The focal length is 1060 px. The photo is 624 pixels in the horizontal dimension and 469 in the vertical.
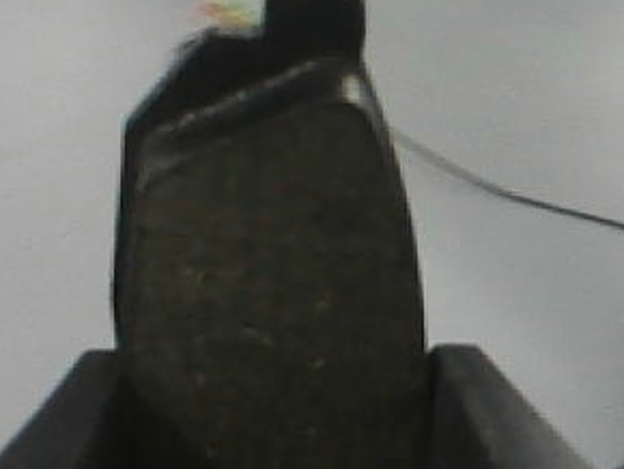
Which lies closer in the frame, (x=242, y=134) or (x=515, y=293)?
(x=242, y=134)

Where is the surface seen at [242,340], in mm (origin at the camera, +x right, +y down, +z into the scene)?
(-8, 12, 119)

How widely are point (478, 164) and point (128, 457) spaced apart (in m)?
1.716

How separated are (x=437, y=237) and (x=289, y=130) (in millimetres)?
1557

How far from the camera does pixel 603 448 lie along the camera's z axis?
4.449 ft

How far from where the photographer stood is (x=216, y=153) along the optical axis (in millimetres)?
116

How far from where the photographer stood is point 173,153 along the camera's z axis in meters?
0.117

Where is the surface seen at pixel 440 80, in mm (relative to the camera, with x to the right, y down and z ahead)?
(244, -293, 2007)

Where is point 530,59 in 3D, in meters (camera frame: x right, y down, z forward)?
(0.425, -0.342, 2.059)

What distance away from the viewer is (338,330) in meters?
0.121

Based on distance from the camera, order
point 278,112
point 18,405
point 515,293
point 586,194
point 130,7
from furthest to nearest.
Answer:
1. point 130,7
2. point 586,194
3. point 515,293
4. point 18,405
5. point 278,112

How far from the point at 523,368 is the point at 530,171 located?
1.476 ft

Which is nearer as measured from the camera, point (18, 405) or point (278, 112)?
point (278, 112)

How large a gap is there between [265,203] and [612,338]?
57.19 inches

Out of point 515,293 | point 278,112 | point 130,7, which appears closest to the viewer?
point 278,112

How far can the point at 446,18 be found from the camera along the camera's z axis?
2182mm

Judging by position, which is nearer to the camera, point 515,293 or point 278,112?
point 278,112

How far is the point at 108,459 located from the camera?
10.9 cm

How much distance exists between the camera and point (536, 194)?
1.740m

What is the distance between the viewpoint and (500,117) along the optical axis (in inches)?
75.17

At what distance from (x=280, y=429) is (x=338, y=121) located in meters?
0.036

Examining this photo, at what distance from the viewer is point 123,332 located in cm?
11.8
